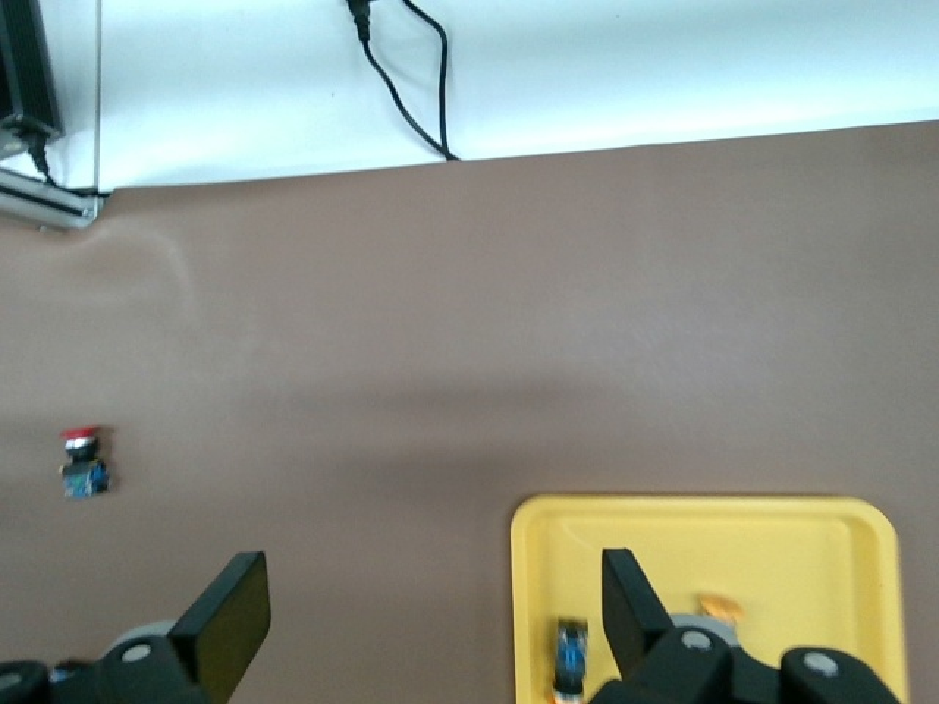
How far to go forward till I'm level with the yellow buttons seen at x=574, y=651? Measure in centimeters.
33.3 centimeters
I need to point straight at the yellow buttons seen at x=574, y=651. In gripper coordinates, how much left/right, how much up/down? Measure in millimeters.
right 108 millimeters, down 258 millimeters
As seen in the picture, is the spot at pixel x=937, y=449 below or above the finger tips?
above
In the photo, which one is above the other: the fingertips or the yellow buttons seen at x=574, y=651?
the fingertips
